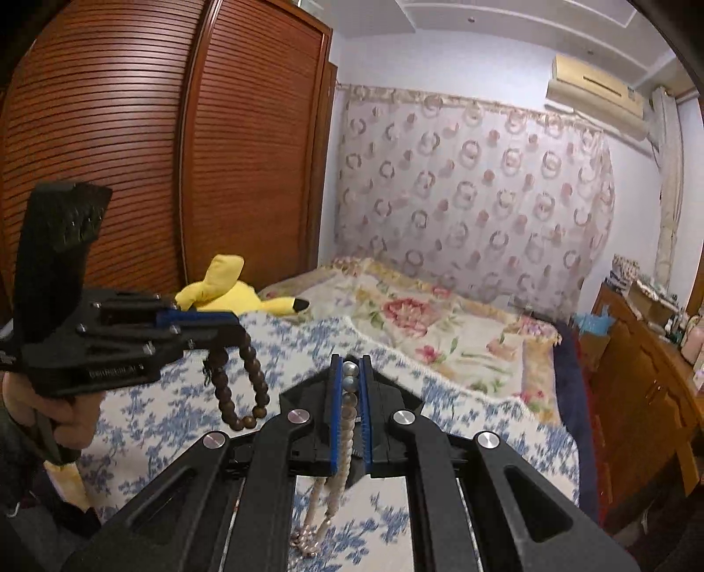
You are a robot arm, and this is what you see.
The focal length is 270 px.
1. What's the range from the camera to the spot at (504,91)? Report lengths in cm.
Roughly 134.2 centimeters from the viewpoint.
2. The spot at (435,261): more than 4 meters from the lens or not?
No.
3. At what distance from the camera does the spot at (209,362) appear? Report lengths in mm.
It's about 168 millimeters away.
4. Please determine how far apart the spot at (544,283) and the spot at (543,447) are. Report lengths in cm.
Somewhere around 187.0 centimeters.
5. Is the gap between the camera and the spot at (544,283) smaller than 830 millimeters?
No.
